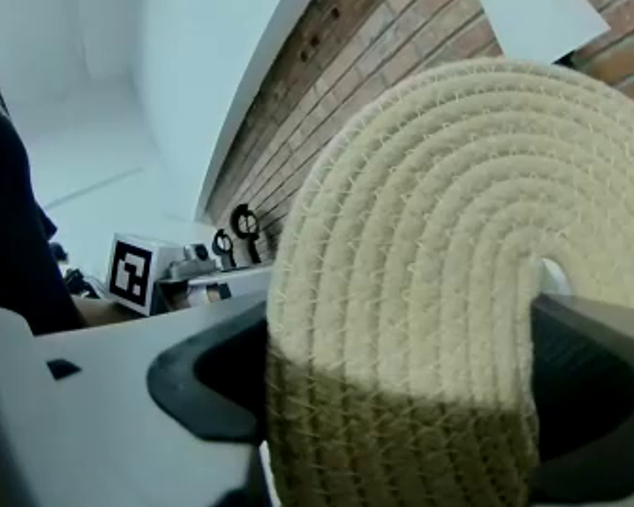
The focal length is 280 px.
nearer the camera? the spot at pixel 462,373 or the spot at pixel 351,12 the spot at pixel 462,373
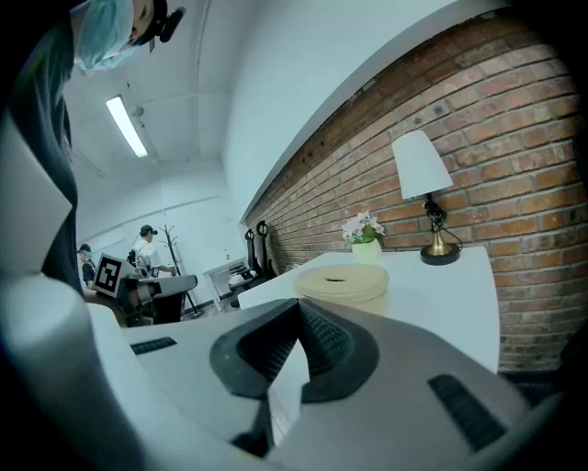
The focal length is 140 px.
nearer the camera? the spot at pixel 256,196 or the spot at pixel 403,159 the spot at pixel 403,159
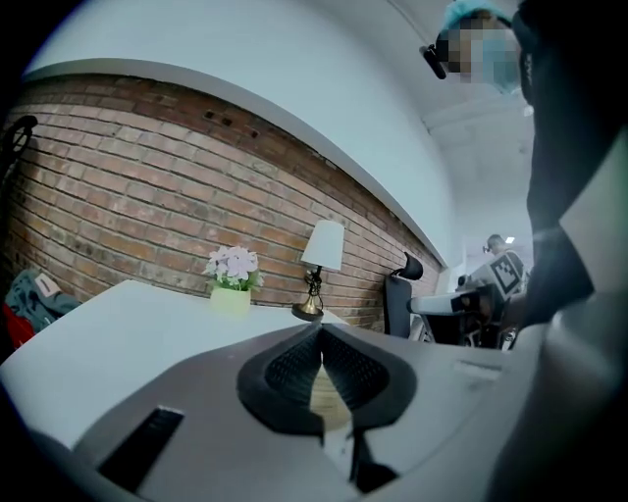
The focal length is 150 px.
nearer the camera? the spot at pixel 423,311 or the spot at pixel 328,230 the spot at pixel 423,311
